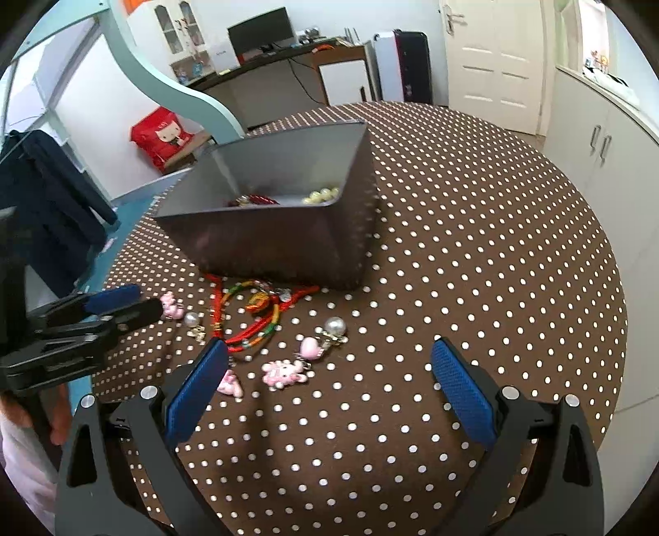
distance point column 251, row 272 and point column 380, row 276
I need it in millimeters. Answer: 90 millimeters
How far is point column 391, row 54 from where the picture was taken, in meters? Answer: 1.079 meters
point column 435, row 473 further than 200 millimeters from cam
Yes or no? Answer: no
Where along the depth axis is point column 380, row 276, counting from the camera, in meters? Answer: 0.160 meters
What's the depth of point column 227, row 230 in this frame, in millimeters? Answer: 139 millimeters
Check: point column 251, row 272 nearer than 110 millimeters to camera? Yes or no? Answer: no
